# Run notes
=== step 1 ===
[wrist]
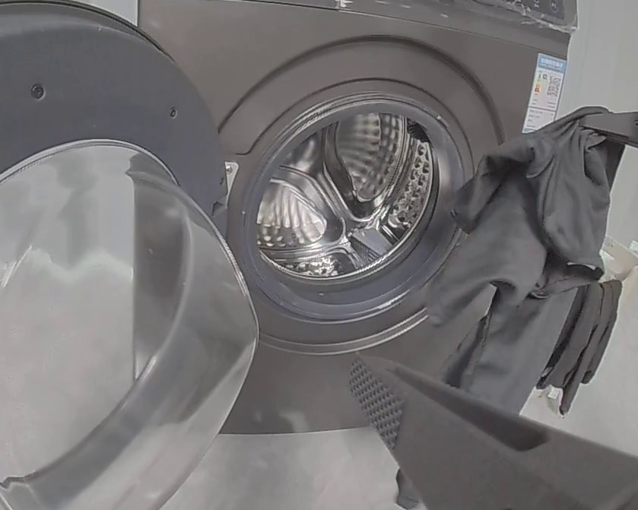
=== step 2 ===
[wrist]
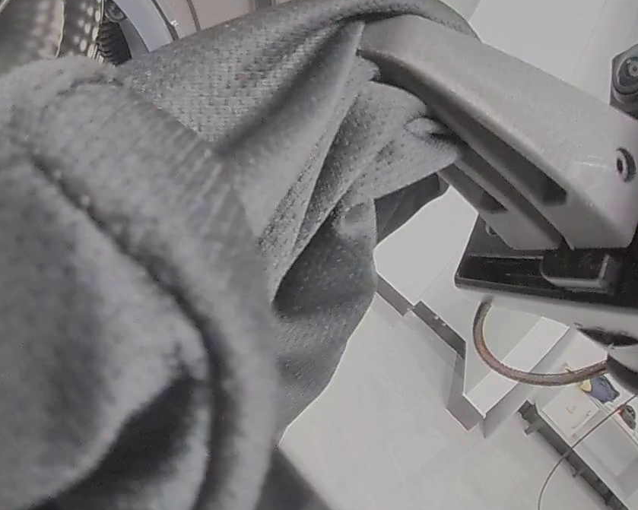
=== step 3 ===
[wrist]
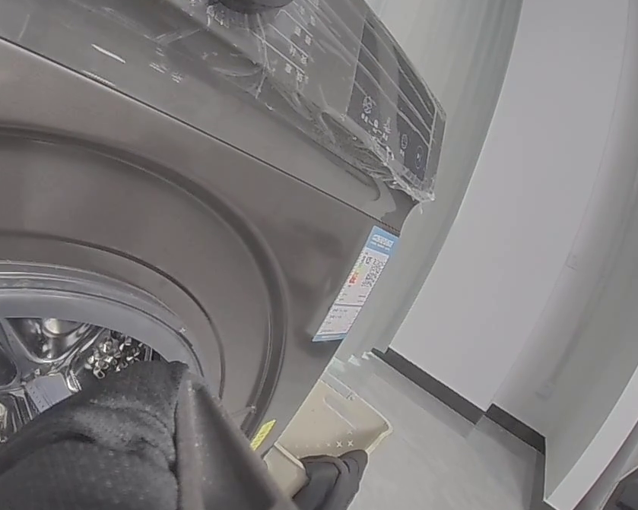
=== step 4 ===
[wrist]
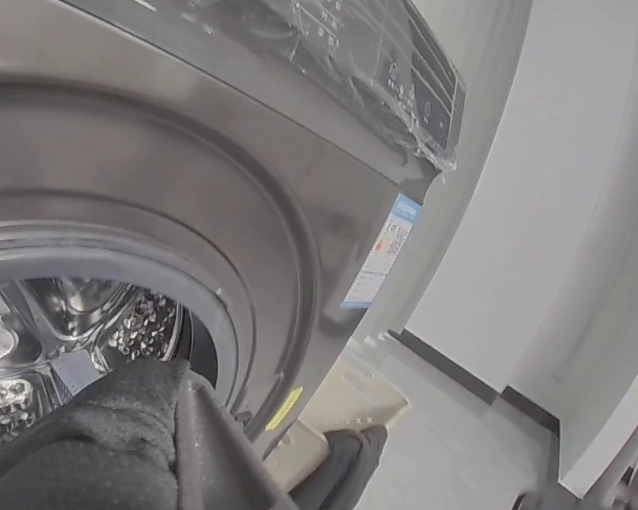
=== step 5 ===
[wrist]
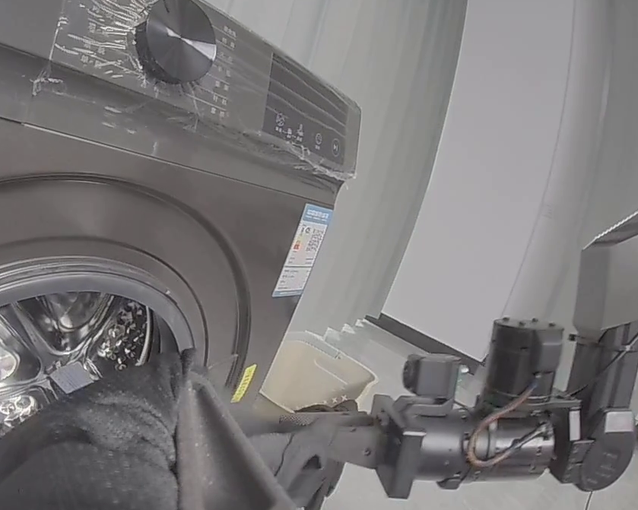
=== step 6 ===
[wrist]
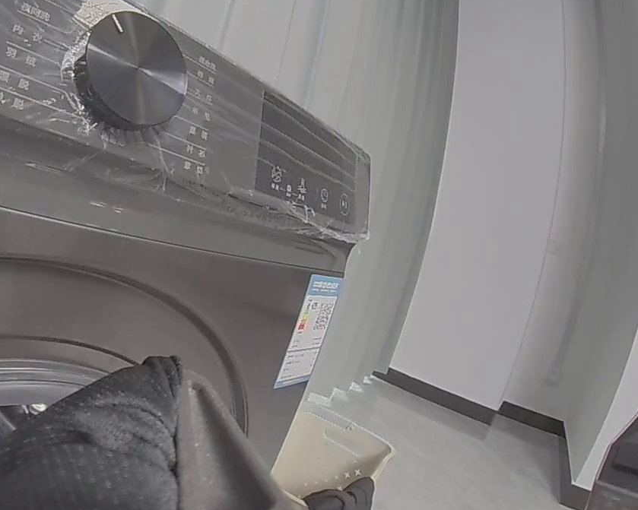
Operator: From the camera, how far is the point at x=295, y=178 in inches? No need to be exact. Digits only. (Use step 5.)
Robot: 16
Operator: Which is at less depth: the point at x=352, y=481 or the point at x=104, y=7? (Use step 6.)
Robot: point at x=104, y=7
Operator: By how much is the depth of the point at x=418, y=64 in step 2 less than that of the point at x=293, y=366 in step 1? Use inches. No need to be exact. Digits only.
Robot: 23
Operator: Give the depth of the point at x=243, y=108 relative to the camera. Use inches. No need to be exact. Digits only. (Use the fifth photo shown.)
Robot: 12
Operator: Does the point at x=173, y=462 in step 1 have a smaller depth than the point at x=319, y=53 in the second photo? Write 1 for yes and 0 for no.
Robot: 0
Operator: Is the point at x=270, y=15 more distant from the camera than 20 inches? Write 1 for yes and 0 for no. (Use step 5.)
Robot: 1
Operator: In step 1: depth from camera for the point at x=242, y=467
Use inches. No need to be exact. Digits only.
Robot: 27
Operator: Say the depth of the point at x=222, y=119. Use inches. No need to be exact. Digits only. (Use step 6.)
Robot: 9
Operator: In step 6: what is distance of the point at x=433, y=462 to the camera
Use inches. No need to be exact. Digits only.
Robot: 66
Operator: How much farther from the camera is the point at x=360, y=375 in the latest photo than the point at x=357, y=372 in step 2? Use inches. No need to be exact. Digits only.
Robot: 29
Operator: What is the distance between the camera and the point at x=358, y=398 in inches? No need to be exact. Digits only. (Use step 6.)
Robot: 86
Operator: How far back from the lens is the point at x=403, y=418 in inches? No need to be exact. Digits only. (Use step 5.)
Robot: 11
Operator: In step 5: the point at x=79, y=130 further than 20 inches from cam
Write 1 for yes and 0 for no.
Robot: 0
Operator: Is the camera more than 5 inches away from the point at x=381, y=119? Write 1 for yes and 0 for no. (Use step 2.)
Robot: 0
